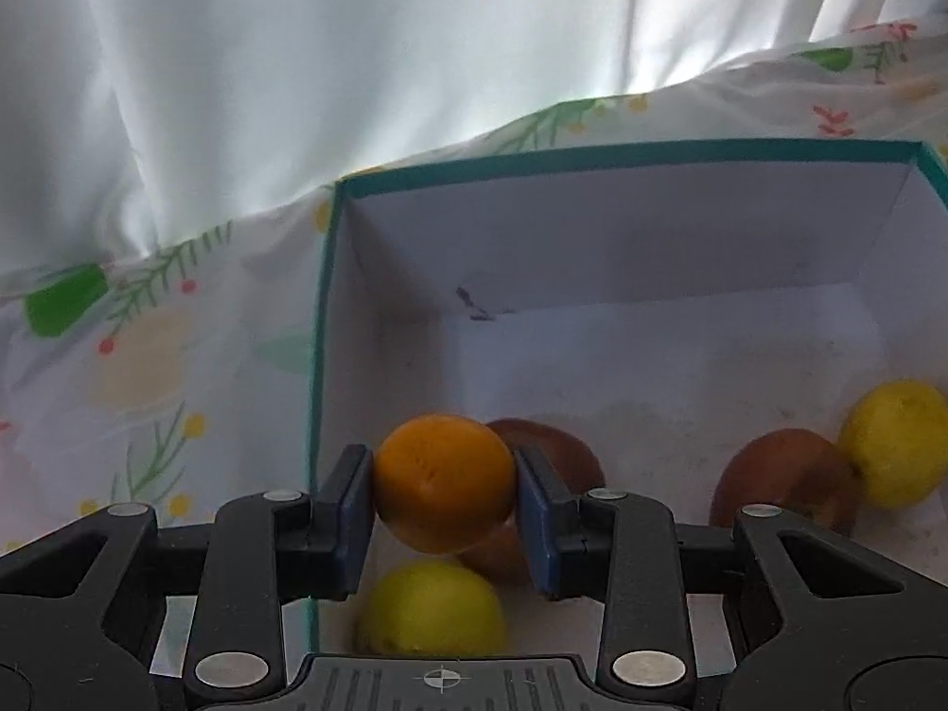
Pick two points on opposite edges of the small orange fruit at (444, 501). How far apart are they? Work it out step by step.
Real size ≈ 2.8 cm
Edge pixels: (444, 414), (444, 554)
Size in pixels = 554 - 414 = 140 px
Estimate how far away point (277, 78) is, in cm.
36.7
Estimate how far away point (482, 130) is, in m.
0.465
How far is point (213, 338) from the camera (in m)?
0.380
